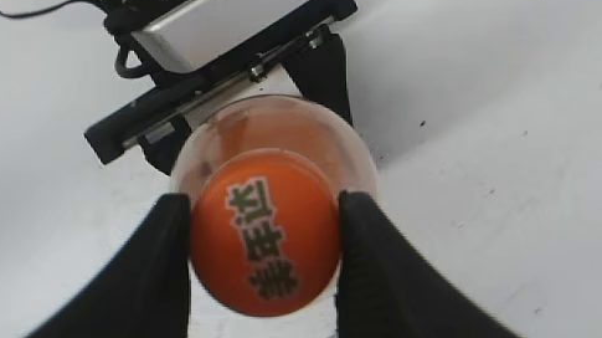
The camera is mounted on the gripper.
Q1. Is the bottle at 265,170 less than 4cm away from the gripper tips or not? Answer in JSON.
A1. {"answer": true}

